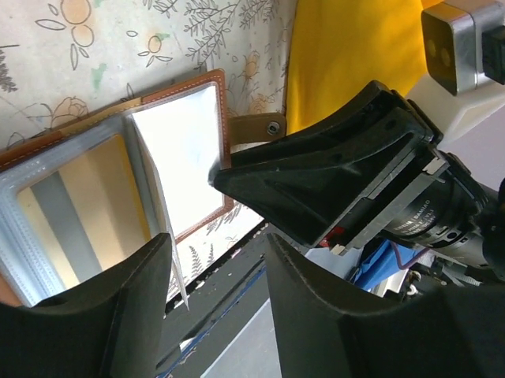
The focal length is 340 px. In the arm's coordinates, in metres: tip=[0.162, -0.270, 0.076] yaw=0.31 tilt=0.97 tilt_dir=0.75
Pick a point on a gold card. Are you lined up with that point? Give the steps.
Gold card: pixel (102, 193)
Where the gripper would land if lowered vertically: (128, 192)
Error right in the picture ≈ -0.014 m
Error up in the picture ≈ 0.006 m
Picture right, in the arm's axes = (cos(yaw), sin(yaw)) = (cos(0.31), sin(0.31)) = (0.952, 0.305)
Picture up, in the arm's axes = (-sin(yaw), cos(yaw)) = (-0.305, 0.952)
Move = error right × picture right + error up × picture up = -0.014 × (0.952, 0.305) + 0.006 × (-0.305, 0.952) = (-0.015, 0.001) m
Target = tip + move = (0.162, -0.270) + (-0.015, 0.001) = (0.147, -0.269) m
Distance to move = √((-0.015)² + 0.001²) = 0.015 m
Lined up (within 0.02 m)? 0.015 < 0.02, so yes
